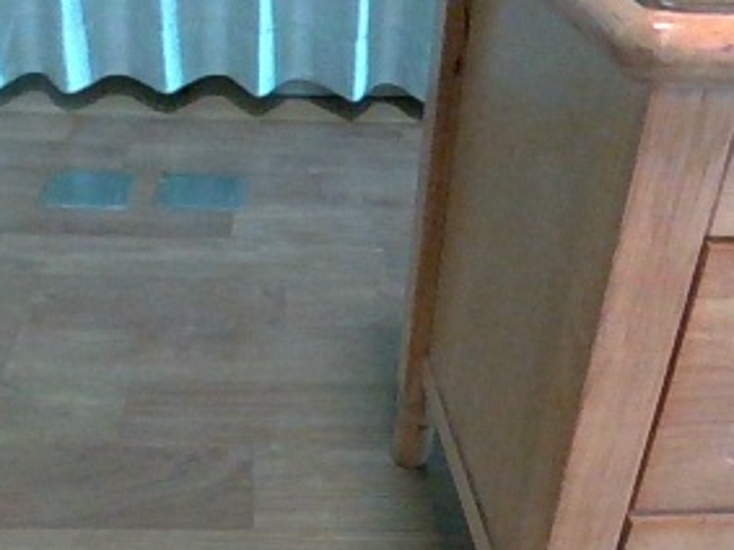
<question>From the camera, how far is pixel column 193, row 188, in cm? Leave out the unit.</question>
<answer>152.2</answer>
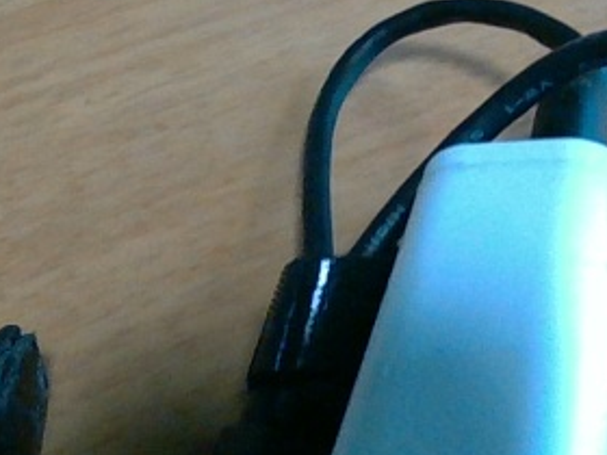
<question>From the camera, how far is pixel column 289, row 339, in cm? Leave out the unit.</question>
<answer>10.1</answer>
